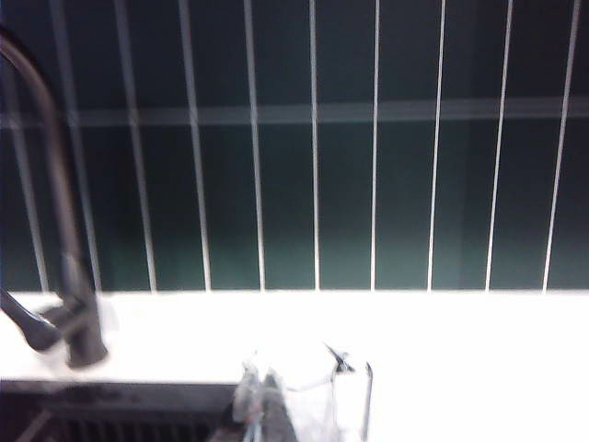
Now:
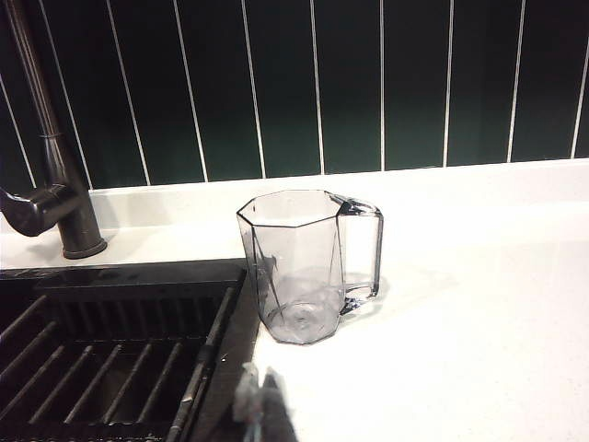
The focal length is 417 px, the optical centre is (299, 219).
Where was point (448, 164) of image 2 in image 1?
[432, 288]
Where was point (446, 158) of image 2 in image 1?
[431, 283]
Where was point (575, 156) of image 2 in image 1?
[547, 288]
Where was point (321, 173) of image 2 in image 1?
[316, 289]
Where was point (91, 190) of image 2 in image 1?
[98, 291]
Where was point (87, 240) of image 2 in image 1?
[92, 351]
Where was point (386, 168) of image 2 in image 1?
[375, 288]
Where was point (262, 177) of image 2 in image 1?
[261, 289]
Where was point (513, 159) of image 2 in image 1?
[490, 287]
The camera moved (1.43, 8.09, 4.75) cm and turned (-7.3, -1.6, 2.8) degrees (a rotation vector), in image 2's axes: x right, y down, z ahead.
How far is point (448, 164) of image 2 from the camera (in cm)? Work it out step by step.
In image 1: (432, 288)
Lens distortion: small
Corrected for the turn = (432, 288) rotated by (7.3, 1.6, -2.8) degrees = (445, 228)
Disparity in y = 228 - 164 = 64 px
Pixels from centre = 228 - 219 = 9 px
Depth = (focal length * move down - pixels from centre * move ahead) / disparity = (417 * 8.09 - 9 * 4.75) / 64 = (3373.53 - 42.75) / 64 = 3330.78 / 64 = 52.0 cm
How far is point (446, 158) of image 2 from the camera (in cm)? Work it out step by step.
In image 1: (431, 283)
Lens distortion: small
Corrected for the turn = (431, 283) rotated by (7.3, 1.6, -2.8) degrees = (444, 223)
Disparity in y = 223 - 158 = 65 px
Pixels from centre = 223 - 219 = 4 px
Depth = (focal length * move down - pixels from centre * move ahead) / disparity = (417 * 8.09 - 4 * 4.75) / 65 = (3373.53 - 19) / 65 = 3354.53 / 65 = 51.6 cm
